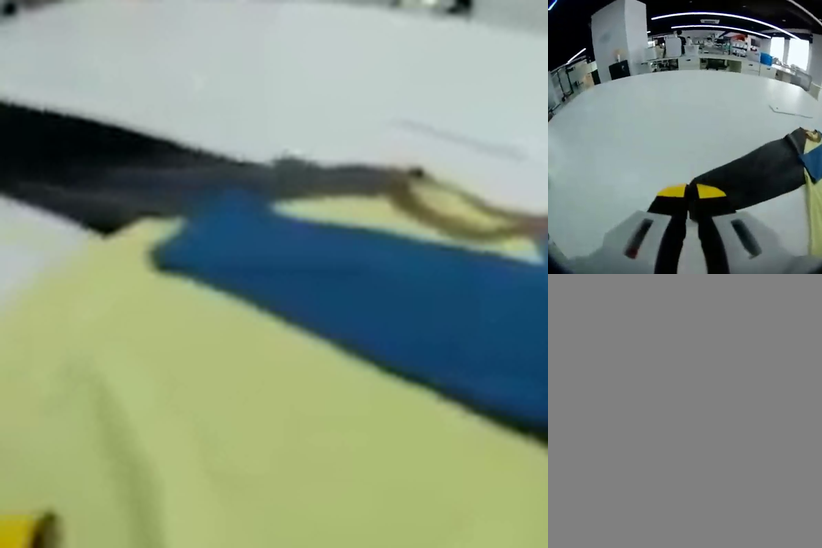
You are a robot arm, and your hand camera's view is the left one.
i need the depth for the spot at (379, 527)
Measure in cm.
21.1 cm.
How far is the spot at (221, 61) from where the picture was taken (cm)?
82.4 cm.
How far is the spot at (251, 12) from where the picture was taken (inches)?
46.8 in.
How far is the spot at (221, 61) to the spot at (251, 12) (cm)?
44.9 cm.
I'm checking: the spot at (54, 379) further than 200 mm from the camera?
Yes.
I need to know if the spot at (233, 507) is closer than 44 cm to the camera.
Yes.
